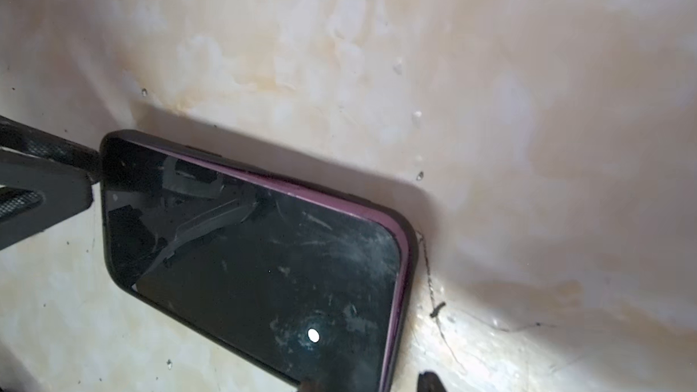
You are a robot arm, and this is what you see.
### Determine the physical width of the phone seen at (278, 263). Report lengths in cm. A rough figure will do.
7 cm.

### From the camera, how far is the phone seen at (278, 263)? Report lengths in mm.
146 mm.

